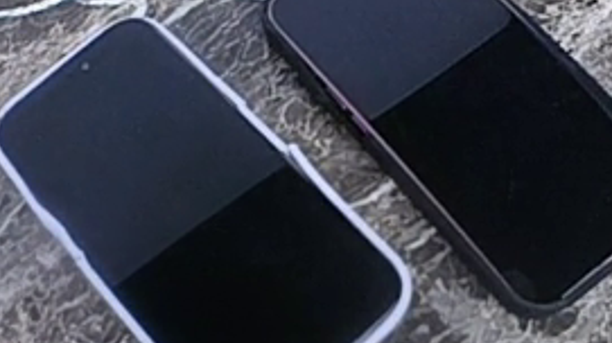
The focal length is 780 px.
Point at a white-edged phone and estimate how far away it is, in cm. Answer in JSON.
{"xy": [251, 283], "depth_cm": 23.5}
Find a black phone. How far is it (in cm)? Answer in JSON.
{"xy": [491, 127], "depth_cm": 24.7}
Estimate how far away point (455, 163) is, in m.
0.244
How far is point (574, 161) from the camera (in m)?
0.241
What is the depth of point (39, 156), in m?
0.254
